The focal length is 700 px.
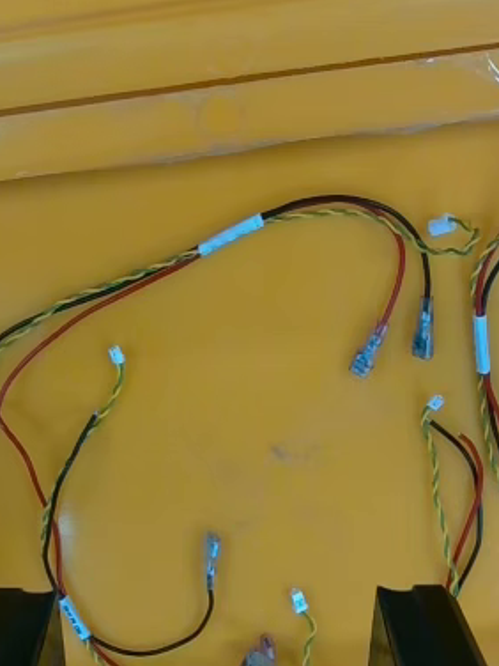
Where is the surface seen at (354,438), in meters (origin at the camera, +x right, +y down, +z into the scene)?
(0.040, 0.040, 0.273)

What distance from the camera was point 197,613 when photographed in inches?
12.09

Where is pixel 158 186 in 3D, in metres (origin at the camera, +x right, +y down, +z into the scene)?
(-0.030, -0.049, 0.230)

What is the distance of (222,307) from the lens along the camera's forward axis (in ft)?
0.815

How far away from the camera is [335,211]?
0.771 feet

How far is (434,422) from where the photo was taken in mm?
271

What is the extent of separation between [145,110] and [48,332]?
0.116 m

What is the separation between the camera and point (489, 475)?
28.2 cm

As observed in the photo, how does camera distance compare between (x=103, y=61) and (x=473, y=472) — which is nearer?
(x=103, y=61)

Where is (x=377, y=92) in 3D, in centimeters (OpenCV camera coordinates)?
(3.0, -5.6, 15.9)

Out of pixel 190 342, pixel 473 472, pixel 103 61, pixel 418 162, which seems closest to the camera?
pixel 103 61

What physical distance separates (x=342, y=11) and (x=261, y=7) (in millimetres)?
18

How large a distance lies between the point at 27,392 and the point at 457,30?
0.190 m

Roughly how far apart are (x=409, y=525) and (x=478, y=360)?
0.077 m

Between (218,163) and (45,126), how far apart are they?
7.8 cm

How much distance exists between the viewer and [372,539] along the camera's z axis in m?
0.293

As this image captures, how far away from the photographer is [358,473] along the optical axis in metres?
0.280

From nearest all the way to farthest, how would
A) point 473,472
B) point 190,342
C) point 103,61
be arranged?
point 103,61, point 190,342, point 473,472

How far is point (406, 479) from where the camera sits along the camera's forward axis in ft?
0.924

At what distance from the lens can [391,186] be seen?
23.3cm

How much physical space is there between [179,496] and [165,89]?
174 millimetres

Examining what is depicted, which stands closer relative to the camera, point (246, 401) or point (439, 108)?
point (439, 108)

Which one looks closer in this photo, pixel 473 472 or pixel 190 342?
pixel 190 342
